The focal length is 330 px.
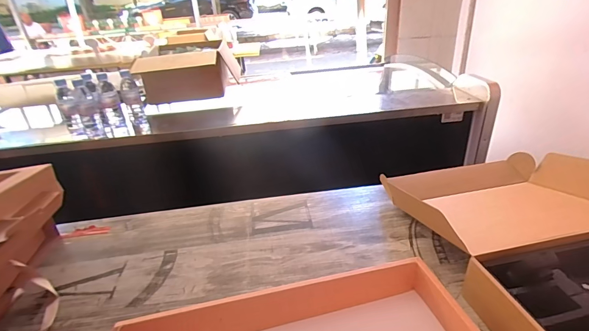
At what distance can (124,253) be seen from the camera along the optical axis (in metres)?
0.724

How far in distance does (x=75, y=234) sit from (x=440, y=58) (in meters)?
2.229

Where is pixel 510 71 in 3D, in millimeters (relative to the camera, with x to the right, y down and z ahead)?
(1110, -482, 1722)

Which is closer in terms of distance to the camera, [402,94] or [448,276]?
[448,276]

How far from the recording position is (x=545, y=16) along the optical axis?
4.945 ft

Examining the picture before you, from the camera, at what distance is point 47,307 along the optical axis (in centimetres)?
59.8

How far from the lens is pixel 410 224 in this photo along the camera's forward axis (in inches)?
28.66

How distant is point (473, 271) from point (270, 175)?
33.92 inches

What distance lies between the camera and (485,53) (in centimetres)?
189.5

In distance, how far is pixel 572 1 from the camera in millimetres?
1370

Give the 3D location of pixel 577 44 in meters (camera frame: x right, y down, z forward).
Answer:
(1.145, -0.491, 1.353)

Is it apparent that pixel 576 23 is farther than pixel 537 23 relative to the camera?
No

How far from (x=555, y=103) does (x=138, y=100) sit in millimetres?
1729

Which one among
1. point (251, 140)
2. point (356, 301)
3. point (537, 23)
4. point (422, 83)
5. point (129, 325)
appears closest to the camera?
point (129, 325)

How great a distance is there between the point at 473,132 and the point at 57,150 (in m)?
1.464

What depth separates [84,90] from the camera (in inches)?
42.03

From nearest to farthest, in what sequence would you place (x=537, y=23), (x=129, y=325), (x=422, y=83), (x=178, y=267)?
(x=129, y=325)
(x=178, y=267)
(x=537, y=23)
(x=422, y=83)

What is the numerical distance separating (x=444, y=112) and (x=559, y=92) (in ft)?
2.166

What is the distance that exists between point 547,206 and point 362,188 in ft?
1.286

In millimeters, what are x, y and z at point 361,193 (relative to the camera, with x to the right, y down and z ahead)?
(171, 71, 859)

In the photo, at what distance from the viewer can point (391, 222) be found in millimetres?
741

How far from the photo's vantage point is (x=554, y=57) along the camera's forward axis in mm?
1468

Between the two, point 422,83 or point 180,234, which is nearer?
point 180,234
